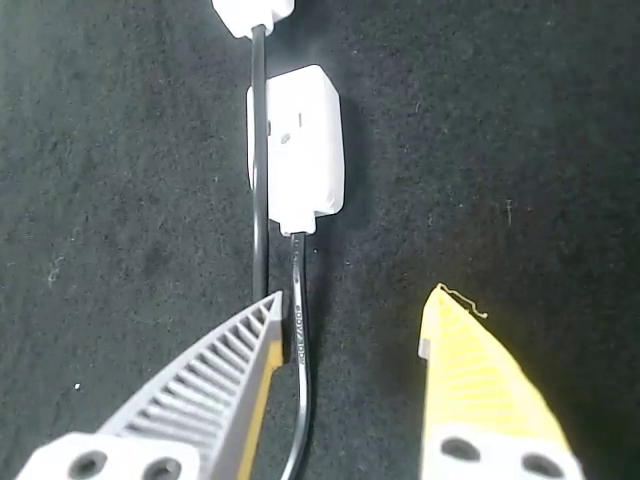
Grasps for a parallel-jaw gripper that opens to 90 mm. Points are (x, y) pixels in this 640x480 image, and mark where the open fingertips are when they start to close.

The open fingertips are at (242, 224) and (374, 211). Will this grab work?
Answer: Yes

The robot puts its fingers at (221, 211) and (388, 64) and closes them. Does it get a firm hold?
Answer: Yes

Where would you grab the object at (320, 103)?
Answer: [[240, 230], [378, 208]]

